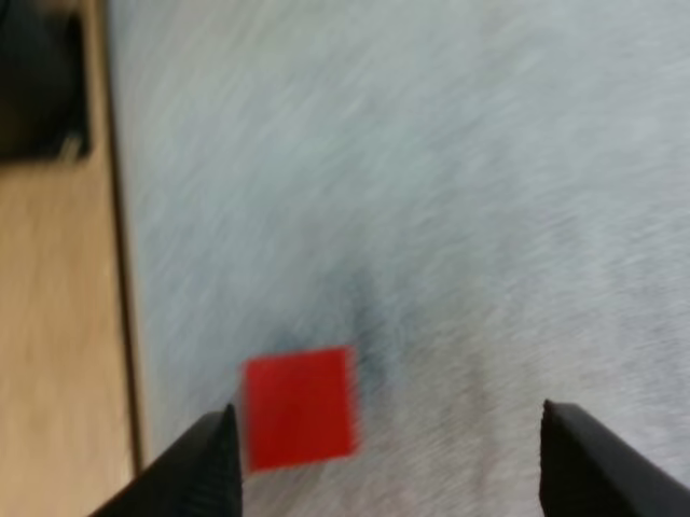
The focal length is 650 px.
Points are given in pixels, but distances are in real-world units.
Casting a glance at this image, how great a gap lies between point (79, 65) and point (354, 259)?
166 mm

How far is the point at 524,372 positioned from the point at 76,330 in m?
0.22

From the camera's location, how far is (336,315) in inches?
12.80

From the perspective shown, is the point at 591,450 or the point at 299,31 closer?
the point at 591,450

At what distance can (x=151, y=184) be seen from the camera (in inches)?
12.79

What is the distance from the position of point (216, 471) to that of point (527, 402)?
0.26 metres

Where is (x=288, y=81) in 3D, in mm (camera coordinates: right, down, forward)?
(-33, -97, 342)

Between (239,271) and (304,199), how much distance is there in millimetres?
49

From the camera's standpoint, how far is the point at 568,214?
1.140 ft

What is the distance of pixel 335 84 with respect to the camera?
0.34 metres

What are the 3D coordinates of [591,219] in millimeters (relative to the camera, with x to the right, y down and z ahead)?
(126, -26, 348)

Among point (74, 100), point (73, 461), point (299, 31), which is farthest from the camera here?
point (299, 31)

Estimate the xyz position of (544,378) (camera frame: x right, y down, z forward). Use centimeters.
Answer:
(9.7, 5.5, 33.2)

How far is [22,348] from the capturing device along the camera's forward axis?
306 millimetres

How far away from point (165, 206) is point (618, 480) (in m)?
0.28

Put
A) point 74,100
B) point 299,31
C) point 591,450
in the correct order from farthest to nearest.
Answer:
1. point 299,31
2. point 74,100
3. point 591,450

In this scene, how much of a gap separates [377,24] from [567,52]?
0.344 ft

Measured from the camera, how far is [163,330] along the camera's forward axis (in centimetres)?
31.5

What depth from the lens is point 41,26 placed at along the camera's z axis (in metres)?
0.29

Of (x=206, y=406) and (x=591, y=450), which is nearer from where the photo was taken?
(x=591, y=450)

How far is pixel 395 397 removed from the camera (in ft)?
1.06

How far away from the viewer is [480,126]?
34.9 centimetres

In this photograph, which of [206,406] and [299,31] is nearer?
[206,406]
